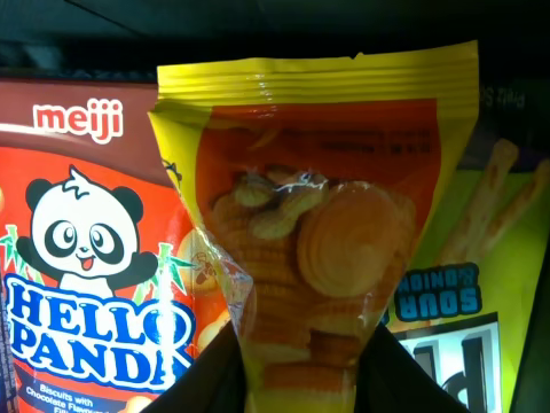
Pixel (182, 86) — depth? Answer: Pixel (182, 86) sits about 8 cm away.
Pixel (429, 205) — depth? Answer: Pixel (429, 205) sits about 7 cm away.
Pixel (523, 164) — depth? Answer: Pixel (523, 164) sits about 9 cm away.
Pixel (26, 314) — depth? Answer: Pixel (26, 314) sits about 11 cm away.
